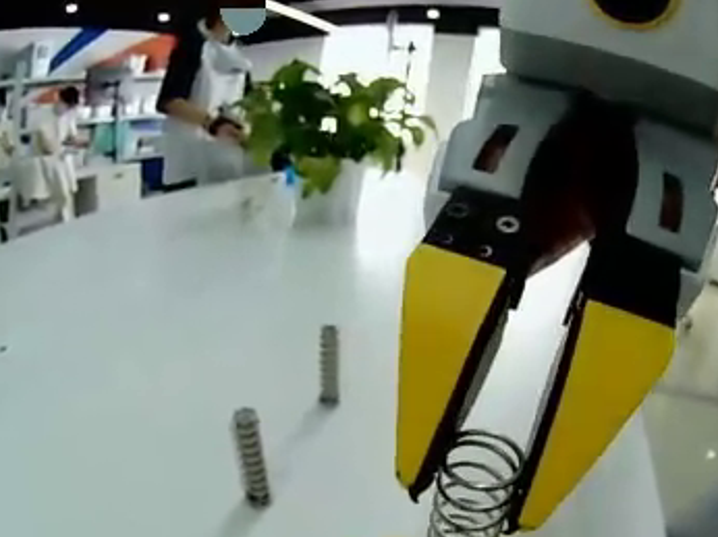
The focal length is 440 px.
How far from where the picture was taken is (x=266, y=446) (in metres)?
0.253

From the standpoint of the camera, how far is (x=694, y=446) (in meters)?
1.352

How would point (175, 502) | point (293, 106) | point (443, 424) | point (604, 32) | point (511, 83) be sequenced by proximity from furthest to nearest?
1. point (293, 106)
2. point (175, 502)
3. point (511, 83)
4. point (604, 32)
5. point (443, 424)

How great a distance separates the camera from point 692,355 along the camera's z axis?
216.0 centimetres

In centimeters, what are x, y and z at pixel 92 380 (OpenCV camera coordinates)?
(-22.9, 7.9, 31.2)

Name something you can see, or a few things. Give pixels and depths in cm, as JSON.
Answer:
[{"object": "spring", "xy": [470, 511], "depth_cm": 7.1}]

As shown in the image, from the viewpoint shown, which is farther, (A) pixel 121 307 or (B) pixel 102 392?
(A) pixel 121 307

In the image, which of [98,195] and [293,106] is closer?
[293,106]

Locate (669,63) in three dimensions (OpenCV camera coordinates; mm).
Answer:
(85, -67, 97)

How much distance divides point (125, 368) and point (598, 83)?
1.233 ft

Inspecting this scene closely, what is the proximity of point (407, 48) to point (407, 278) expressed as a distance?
8.618 ft

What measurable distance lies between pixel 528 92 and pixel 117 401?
0.325 meters

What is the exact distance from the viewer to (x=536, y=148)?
0.112m

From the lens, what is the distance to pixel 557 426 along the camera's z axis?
67 mm

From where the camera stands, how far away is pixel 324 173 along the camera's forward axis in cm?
80.8

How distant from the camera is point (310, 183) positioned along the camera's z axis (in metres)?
0.818

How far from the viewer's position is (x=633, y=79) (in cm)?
10.9

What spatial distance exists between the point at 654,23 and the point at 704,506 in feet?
0.796
